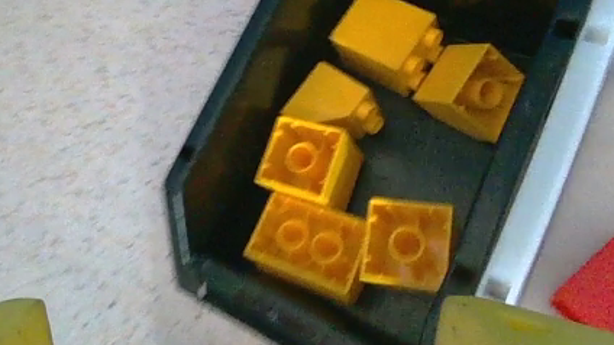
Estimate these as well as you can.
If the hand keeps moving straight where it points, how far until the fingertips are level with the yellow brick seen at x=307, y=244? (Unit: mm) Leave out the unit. 127
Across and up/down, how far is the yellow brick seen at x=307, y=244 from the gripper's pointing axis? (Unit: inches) 1.2 to the right / 3.4 down
